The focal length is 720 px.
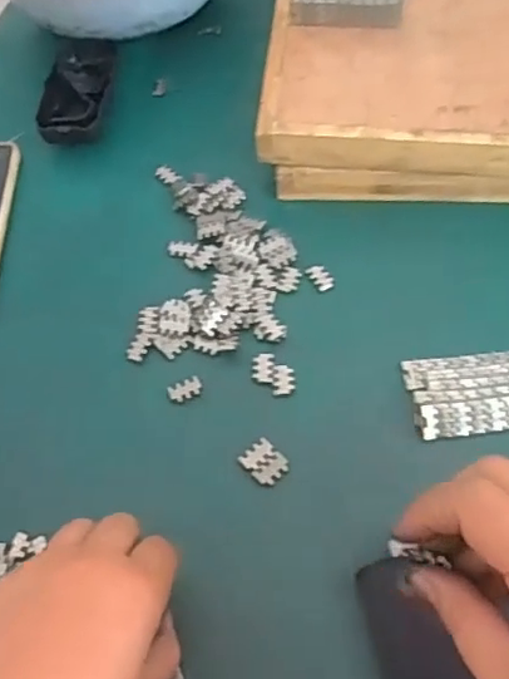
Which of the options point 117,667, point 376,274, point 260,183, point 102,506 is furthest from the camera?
point 260,183

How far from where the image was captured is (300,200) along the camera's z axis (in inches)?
20.43

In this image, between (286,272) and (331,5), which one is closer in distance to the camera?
(286,272)

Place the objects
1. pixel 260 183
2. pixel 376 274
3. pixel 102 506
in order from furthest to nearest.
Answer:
pixel 260 183
pixel 376 274
pixel 102 506

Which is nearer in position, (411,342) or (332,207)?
(411,342)

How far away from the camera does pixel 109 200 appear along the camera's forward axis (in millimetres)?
527

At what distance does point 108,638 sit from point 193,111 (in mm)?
417

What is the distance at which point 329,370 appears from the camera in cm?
44.6

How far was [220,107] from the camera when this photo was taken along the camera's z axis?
58.7cm

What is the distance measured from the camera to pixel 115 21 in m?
0.578

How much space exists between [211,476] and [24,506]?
105 millimetres

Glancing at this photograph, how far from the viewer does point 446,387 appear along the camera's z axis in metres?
0.426

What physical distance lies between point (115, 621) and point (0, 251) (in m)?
0.293

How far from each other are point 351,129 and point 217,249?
0.400 feet

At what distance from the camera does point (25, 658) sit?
11.49 inches

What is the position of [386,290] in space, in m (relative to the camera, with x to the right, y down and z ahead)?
(0.088, -0.032, 0.473)

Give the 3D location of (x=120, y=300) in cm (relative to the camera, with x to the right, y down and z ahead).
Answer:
(-8.9, -2.6, 48.0)

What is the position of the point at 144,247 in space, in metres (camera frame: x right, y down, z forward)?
(-0.076, -0.064, 0.500)

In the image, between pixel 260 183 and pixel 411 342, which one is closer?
pixel 411 342

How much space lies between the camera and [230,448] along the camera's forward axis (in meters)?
0.421

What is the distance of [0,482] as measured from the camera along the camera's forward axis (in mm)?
422

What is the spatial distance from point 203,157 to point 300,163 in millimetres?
93

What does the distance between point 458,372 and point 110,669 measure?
9.90 inches
